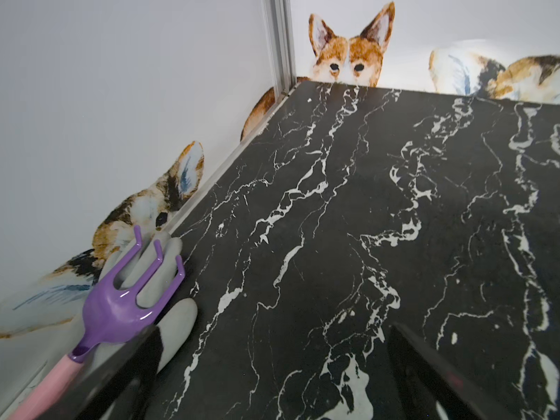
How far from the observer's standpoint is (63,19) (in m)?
0.202

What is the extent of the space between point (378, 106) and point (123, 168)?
1.230ft

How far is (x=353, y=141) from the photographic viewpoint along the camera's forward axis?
1.102 ft

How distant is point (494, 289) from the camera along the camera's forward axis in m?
0.196

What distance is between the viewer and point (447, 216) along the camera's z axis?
24.3 cm

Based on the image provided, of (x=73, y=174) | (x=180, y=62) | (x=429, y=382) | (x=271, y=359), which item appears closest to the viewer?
(x=429, y=382)

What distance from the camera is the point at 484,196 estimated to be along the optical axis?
0.250 meters

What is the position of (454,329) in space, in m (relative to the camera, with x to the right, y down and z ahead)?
(0.134, 0.086, 0.184)

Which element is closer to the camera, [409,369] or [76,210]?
[409,369]

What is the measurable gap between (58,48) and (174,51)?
4.79 inches

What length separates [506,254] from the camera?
0.694 ft

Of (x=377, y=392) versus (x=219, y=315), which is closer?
(x=377, y=392)

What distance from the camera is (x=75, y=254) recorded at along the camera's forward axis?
0.848ft

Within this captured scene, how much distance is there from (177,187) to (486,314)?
0.374 m

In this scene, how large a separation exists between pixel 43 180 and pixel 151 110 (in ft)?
0.424

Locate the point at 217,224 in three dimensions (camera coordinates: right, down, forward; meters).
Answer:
(-0.076, 0.017, 0.284)

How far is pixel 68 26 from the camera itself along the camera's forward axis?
0.206 meters
